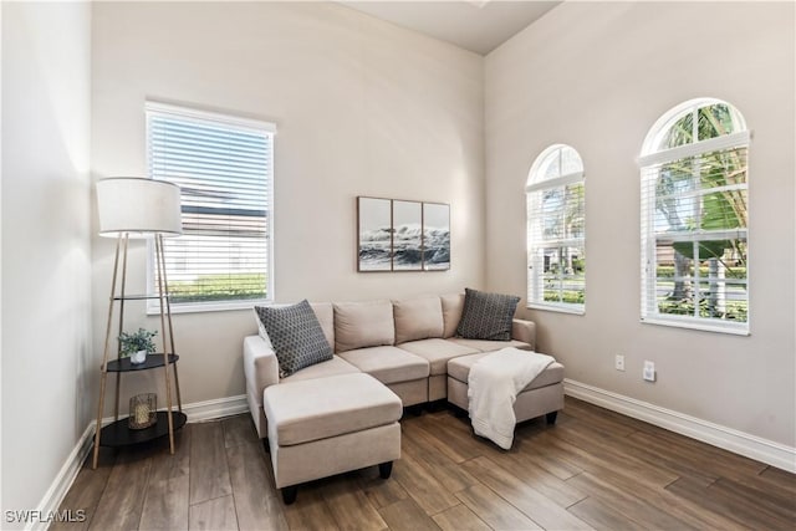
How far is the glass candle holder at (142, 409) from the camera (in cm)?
255.9
